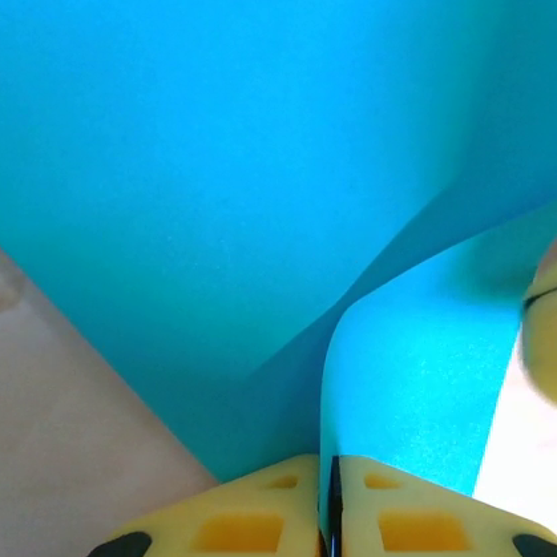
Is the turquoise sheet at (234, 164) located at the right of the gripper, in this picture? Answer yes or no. no
